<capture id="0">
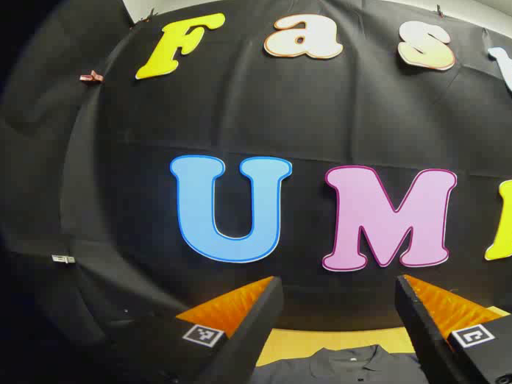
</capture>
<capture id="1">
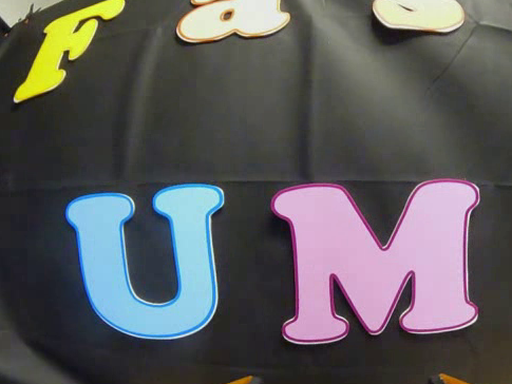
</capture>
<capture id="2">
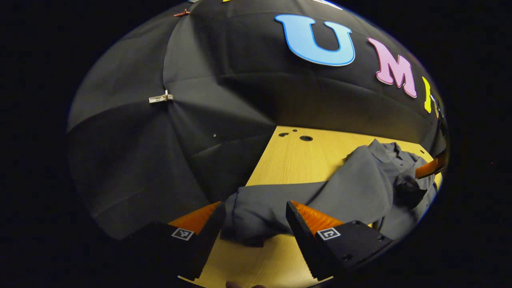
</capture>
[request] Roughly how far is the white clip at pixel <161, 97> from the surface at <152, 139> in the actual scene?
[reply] 18 centimeters
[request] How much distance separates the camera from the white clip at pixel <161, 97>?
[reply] 35 centimeters
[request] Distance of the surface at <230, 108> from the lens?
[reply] 55 centimeters
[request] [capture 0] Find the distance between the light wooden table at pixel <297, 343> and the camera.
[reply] 62 centimeters
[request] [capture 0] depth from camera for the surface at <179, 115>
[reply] 65 centimeters
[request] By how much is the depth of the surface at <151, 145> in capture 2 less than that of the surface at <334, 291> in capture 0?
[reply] 22 centimeters
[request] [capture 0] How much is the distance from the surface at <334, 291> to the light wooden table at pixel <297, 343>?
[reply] 28 centimeters
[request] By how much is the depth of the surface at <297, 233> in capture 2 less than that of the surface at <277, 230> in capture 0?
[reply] 51 centimeters
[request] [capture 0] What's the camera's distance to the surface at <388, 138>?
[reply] 50 centimeters
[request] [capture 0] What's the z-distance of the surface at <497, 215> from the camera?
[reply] 40 centimeters
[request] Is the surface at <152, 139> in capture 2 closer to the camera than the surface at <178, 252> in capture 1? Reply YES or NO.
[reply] YES
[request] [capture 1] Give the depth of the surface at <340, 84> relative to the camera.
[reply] 56 centimeters
